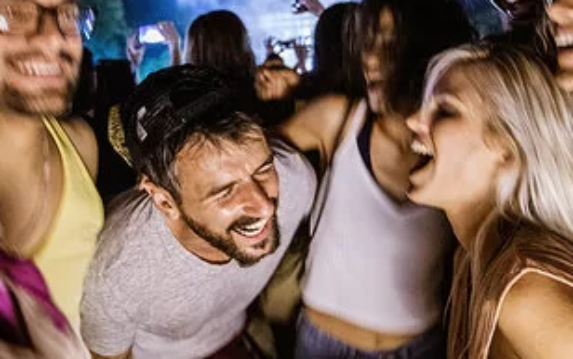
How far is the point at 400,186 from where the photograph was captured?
297 centimetres

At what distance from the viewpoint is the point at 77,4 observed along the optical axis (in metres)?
2.36

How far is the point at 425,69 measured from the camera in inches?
111

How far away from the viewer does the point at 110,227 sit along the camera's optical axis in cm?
264

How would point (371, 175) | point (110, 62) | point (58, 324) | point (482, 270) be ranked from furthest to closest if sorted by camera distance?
point (110, 62) > point (371, 175) > point (482, 270) > point (58, 324)

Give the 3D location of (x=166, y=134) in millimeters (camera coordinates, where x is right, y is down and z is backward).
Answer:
(-525, -202, -2615)

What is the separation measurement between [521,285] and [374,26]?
5.99 ft

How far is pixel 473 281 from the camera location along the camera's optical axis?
212cm

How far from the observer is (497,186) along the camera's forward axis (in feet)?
7.15

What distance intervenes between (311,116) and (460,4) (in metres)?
1.13

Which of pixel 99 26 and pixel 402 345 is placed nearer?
pixel 402 345

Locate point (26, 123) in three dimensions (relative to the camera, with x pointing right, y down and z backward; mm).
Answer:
(-955, -210, -2185)

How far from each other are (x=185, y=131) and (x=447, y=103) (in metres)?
1.11

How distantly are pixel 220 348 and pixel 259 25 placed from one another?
4372 cm

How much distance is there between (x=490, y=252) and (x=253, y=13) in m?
46.2

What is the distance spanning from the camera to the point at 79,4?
2424mm

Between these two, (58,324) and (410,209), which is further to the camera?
(410,209)

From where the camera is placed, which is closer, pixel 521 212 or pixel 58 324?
pixel 58 324

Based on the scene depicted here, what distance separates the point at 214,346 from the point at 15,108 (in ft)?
5.05

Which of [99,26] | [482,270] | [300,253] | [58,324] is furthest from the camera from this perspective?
[99,26]

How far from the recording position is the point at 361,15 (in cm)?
321

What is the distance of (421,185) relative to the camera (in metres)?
2.39

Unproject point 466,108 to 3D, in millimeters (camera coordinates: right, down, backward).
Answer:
(663, -268, -2220)
